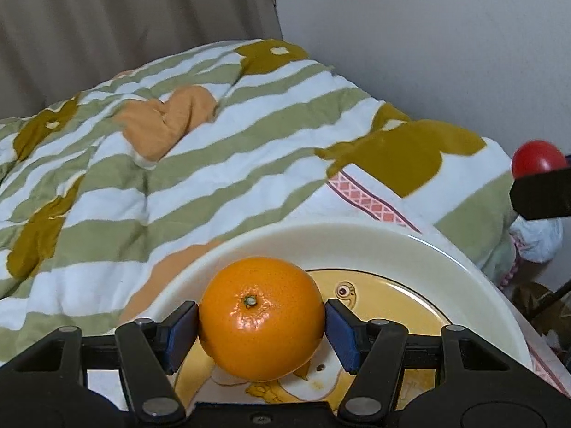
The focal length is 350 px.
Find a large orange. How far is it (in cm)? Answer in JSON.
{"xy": [262, 316], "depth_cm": 13.1}
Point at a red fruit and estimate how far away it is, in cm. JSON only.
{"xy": [534, 156], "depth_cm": 11.1}
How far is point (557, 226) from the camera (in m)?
0.483
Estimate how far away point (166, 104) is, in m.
0.700
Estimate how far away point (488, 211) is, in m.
0.357
